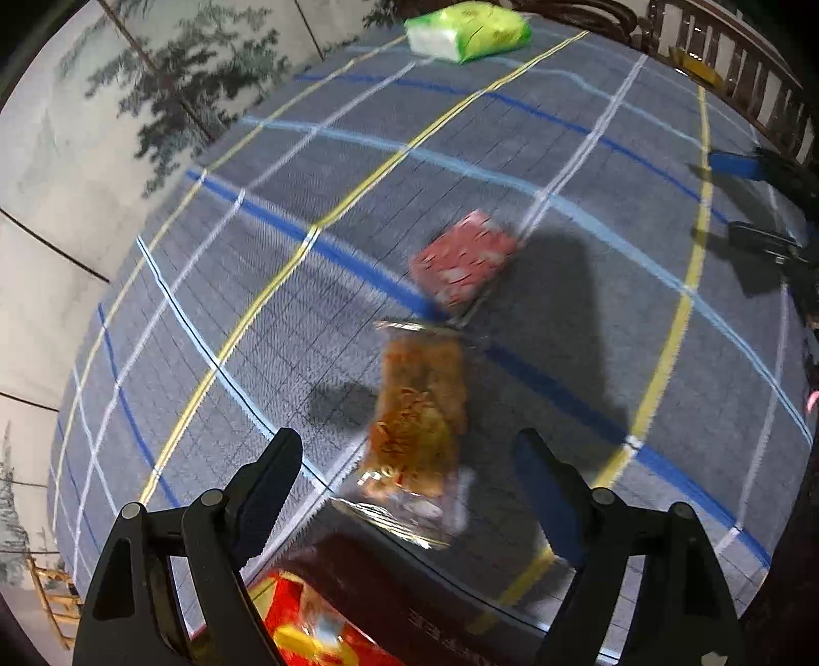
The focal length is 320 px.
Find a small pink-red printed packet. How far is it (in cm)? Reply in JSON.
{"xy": [462, 259], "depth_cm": 13.9}
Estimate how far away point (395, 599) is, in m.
0.106
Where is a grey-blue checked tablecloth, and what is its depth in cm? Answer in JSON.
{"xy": [286, 328], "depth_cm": 17.7}
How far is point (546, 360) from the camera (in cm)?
14.2
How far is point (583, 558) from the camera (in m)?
0.052
